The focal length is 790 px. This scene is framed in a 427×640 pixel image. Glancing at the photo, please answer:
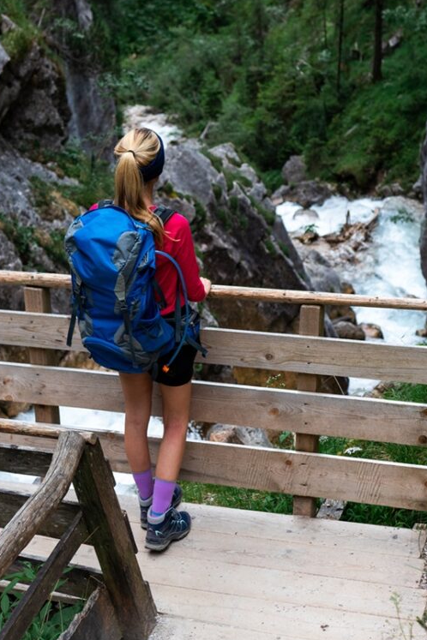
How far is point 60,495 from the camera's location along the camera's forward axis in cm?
276

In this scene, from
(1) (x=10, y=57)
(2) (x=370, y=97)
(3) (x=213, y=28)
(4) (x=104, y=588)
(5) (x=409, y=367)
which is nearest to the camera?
(4) (x=104, y=588)

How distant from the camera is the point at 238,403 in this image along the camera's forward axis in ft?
14.8

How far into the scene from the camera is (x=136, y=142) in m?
3.50

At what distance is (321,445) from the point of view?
20.0ft

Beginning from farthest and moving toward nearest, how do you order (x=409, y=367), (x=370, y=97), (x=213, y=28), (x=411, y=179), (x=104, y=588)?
(x=213, y=28), (x=370, y=97), (x=411, y=179), (x=409, y=367), (x=104, y=588)

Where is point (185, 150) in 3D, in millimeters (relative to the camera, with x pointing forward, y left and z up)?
(15370, 544, 3313)

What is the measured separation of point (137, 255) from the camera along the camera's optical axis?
3.39 meters

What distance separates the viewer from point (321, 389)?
492cm

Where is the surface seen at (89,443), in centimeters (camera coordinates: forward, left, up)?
(289, 45, -45)

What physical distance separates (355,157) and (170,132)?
260 inches

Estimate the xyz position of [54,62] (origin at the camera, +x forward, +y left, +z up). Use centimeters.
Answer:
(1402, 283, 459)

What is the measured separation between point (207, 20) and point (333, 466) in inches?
1471

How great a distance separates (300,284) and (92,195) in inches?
168

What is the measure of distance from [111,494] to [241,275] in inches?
444

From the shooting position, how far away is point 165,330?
3678 mm

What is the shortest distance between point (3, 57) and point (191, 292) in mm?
9927

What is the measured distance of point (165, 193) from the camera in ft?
45.0

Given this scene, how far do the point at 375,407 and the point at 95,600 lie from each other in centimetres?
190

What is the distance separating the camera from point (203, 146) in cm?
1688

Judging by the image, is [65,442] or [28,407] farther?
[28,407]

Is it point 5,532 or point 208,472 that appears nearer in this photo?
point 5,532

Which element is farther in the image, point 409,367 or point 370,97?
point 370,97
